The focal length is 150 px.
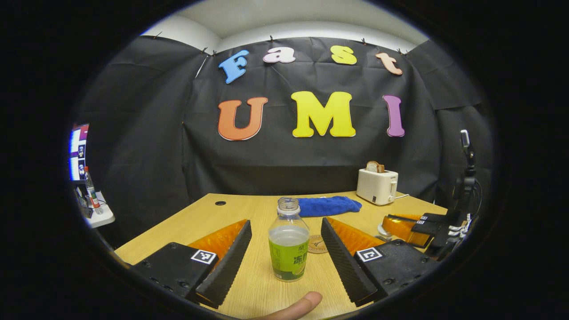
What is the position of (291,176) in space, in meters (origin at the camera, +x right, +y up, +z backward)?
(0.035, -0.081, -0.684)

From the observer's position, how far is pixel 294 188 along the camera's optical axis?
27.38 inches

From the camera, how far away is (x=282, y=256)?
14.2 cm

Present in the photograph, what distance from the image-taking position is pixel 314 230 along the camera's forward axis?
1.209 feet

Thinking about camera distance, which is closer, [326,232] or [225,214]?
[326,232]

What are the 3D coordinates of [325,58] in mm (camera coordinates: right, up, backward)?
(258, 738, -627)

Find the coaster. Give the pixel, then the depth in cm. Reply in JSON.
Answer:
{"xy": [317, 244], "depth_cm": 28.0}

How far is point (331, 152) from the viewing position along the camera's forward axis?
2.194ft

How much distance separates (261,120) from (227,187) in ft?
1.444

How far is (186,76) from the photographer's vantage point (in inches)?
23.23

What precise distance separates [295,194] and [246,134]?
0.423 metres

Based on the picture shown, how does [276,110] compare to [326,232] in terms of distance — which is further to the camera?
[276,110]

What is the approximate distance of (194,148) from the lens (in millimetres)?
682

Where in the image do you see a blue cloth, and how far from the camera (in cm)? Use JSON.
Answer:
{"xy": [328, 206], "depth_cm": 48.7}

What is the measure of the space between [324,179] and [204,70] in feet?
3.735

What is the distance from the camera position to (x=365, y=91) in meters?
0.625

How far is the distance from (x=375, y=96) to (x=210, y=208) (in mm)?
1075

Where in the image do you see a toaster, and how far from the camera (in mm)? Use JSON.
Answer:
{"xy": [377, 186], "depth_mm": 497}

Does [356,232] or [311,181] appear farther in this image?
[311,181]

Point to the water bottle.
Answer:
[289,242]

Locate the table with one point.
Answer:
[249, 293]

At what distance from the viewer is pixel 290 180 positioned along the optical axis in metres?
0.688
